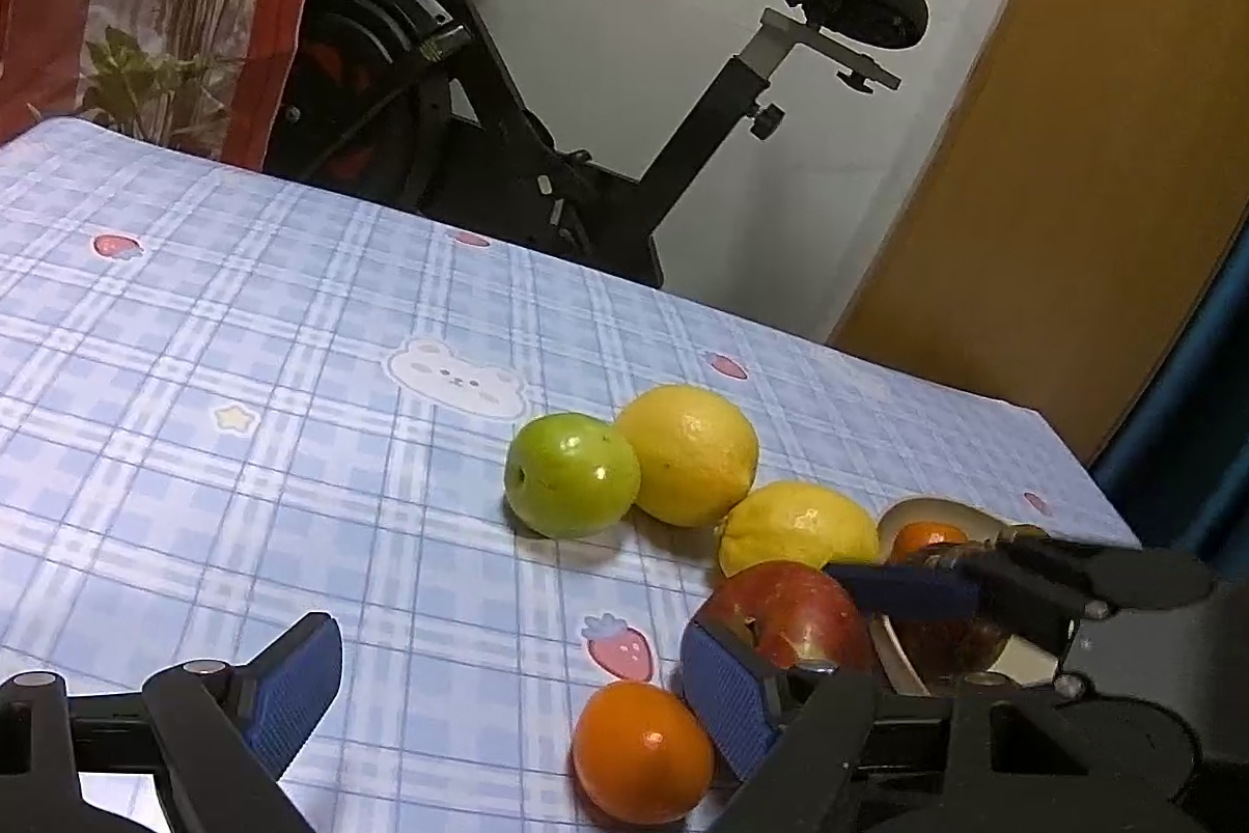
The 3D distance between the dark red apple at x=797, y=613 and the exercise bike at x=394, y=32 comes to 113.7 centimetres.
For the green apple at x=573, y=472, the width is 4.8 centimetres.
